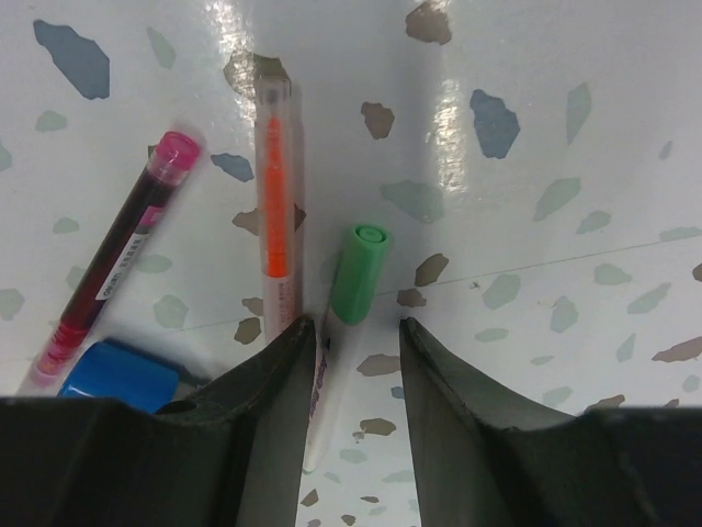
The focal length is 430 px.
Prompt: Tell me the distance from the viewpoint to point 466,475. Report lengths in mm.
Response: 60 millimeters.

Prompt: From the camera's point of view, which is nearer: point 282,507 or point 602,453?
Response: Point 602,453.

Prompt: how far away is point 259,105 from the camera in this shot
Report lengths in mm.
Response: 107 millimeters.

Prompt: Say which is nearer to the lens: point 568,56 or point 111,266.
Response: Point 568,56.

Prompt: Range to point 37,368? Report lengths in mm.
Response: 151 millimeters.

